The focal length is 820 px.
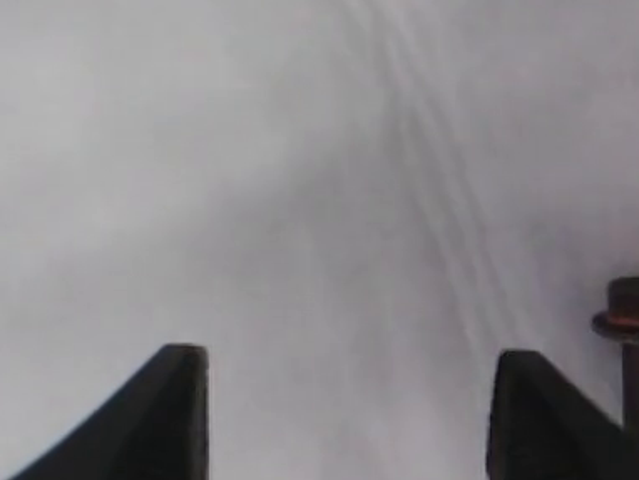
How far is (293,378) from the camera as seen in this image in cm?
17.9

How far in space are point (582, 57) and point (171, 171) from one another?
8.9 centimetres

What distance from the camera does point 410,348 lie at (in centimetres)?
17.6

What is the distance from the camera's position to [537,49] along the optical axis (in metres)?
0.166

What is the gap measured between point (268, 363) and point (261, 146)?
0.153ft

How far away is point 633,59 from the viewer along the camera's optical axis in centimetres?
16.4

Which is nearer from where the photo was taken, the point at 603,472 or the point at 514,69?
the point at 603,472

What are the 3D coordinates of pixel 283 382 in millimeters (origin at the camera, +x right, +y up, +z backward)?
(-8, -30, -179)

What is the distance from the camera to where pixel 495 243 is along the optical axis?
17.1cm

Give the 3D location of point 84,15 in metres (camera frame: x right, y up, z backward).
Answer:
(-0.050, 0.048, -0.176)

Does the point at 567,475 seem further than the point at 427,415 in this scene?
No

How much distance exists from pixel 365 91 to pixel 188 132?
0.039 meters

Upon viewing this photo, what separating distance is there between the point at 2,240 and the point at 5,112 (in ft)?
0.091

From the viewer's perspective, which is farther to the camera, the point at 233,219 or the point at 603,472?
the point at 233,219

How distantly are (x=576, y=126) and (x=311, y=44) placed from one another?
5.7cm

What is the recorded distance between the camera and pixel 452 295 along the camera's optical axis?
17.4 centimetres

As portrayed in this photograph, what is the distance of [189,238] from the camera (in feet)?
0.586

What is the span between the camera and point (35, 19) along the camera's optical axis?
17.7 centimetres

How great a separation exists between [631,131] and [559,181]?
1.7cm

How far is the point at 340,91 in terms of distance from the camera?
172 millimetres

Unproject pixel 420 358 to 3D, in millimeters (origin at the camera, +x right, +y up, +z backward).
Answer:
(21, -25, -176)
